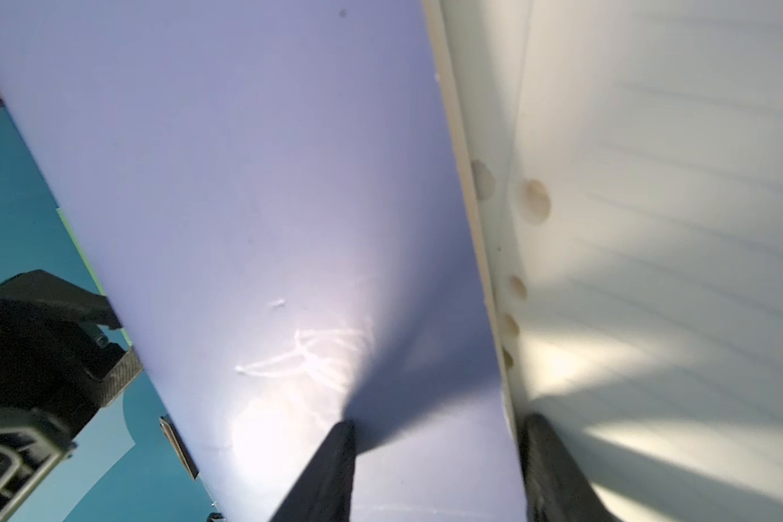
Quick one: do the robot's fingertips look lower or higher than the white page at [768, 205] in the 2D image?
lower
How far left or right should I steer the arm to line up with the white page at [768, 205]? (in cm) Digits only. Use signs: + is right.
4.4
